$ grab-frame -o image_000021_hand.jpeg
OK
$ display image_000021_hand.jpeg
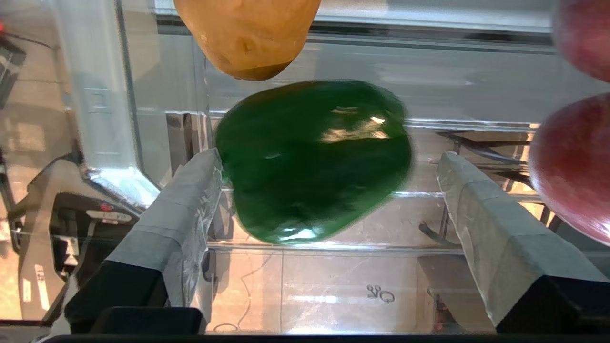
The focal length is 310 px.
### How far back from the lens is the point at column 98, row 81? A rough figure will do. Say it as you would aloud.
fourteen centimetres

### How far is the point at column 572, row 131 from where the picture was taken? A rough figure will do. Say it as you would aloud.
sixteen centimetres

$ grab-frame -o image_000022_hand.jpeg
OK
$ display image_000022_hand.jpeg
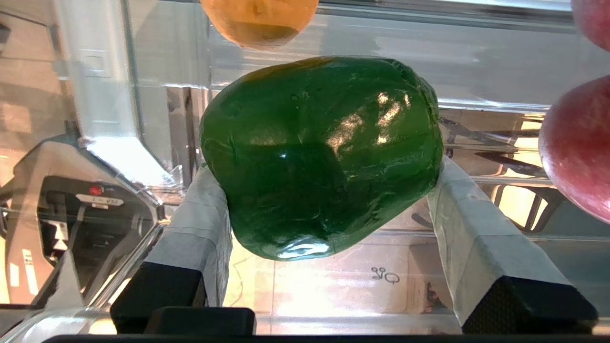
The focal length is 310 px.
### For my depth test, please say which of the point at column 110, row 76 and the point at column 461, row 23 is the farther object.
the point at column 461, row 23

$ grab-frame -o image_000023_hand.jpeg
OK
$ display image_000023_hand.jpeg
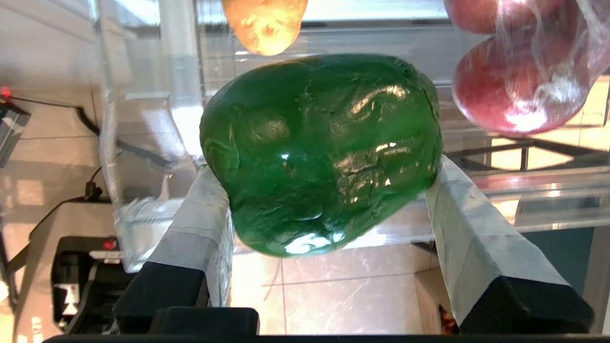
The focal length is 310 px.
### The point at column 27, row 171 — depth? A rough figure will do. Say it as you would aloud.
one hundred six centimetres

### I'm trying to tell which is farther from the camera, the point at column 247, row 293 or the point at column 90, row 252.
the point at column 247, row 293

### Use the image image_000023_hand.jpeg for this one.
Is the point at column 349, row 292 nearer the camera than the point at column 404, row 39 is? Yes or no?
no

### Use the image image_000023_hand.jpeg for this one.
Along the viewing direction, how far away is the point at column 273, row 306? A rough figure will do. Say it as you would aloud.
one hundred nineteen centimetres

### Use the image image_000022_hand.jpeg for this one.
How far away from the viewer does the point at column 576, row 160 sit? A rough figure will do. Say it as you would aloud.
sixteen centimetres

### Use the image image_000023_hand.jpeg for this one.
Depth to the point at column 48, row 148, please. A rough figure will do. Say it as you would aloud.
one hundred six centimetres

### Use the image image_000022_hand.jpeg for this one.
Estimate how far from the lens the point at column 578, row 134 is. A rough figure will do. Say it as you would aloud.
fifteen centimetres

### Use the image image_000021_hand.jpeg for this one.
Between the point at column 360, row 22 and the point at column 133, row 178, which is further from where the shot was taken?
the point at column 360, row 22

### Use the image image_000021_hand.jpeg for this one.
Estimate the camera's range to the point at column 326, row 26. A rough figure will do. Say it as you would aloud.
twenty-one centimetres

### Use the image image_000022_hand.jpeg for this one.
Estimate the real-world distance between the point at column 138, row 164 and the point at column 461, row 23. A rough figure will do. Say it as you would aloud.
twenty-three centimetres

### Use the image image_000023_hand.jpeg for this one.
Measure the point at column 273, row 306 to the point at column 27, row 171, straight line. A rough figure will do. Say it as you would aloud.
one hundred centimetres

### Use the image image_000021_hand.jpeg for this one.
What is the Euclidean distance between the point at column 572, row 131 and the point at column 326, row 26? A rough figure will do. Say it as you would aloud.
sixteen centimetres

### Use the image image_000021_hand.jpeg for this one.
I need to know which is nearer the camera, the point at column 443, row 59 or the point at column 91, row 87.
the point at column 91, row 87

